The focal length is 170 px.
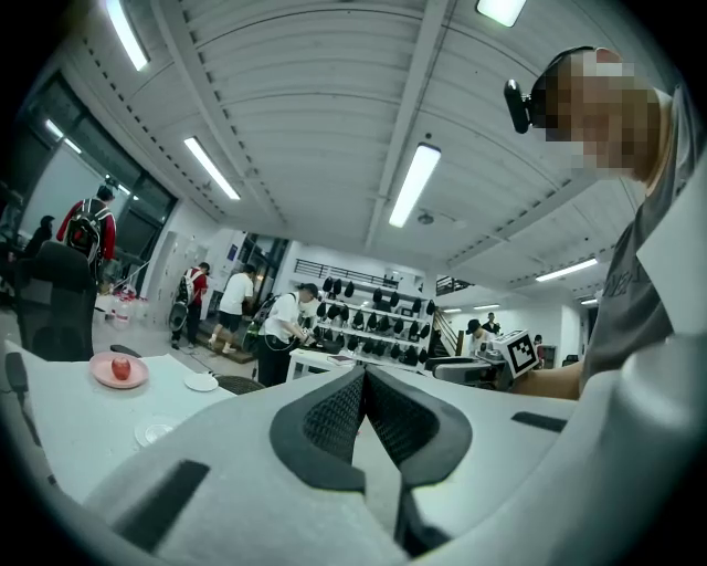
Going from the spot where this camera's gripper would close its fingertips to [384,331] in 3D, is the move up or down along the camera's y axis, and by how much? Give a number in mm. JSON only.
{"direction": "down", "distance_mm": 758}

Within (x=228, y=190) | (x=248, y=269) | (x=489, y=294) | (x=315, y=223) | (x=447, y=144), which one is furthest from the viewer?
(x=489, y=294)

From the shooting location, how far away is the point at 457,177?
1563 millimetres

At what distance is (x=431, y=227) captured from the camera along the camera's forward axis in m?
2.627

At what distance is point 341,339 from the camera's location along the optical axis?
2625mm

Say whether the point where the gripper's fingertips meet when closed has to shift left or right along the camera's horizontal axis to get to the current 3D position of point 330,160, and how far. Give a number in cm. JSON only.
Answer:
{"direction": "left", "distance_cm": 35.9}

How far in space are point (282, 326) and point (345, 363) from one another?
0.838 m

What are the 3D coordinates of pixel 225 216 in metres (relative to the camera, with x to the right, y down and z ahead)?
(-3.479, -1.757, 3.492)

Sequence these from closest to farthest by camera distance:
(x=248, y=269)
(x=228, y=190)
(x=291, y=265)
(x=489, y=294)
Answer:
(x=228, y=190) → (x=248, y=269) → (x=489, y=294) → (x=291, y=265)

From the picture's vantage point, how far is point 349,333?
269.4 cm

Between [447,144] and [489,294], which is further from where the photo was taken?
[489,294]

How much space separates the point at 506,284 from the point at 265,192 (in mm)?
5996

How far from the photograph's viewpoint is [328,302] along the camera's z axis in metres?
2.757

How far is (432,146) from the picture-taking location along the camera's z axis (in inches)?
40.98

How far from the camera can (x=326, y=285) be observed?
110.62 inches

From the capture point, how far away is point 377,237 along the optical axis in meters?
3.370

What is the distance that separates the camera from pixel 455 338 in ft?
18.414

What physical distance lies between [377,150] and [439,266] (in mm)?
2896

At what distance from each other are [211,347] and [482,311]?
7.389m

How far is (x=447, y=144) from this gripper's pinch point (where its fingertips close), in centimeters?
197.3

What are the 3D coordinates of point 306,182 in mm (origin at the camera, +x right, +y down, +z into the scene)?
(-772, -1458, 2147)

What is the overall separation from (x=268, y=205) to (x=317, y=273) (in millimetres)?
3412

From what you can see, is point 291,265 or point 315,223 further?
point 291,265

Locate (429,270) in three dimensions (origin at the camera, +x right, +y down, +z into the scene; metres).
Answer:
(1.575, -0.306, 3.652)

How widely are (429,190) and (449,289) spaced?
4.773m

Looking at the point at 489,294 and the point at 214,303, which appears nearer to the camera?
the point at 214,303

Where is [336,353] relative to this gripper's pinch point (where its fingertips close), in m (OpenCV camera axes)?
(-0.296, 0.796, 1.835)
